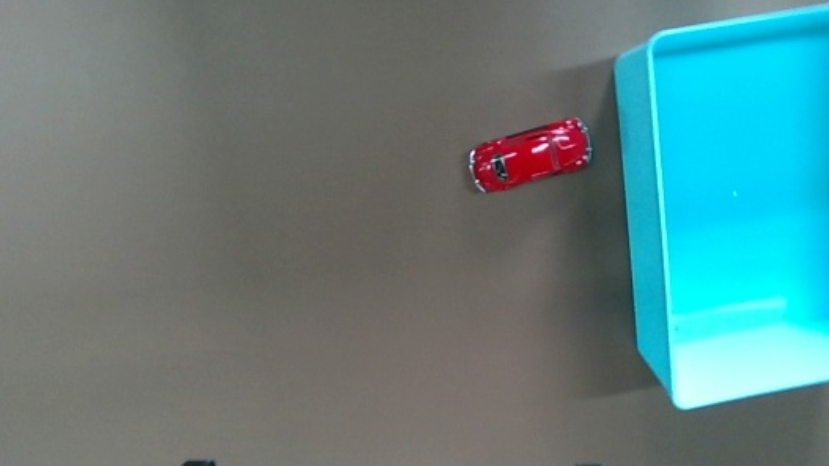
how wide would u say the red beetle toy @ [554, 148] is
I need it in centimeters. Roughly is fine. 4
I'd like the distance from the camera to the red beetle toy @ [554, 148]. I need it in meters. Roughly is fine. 0.54
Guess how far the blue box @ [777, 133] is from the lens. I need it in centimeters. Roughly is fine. 59
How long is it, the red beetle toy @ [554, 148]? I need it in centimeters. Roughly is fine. 11
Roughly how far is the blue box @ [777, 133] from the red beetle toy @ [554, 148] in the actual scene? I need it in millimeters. 231
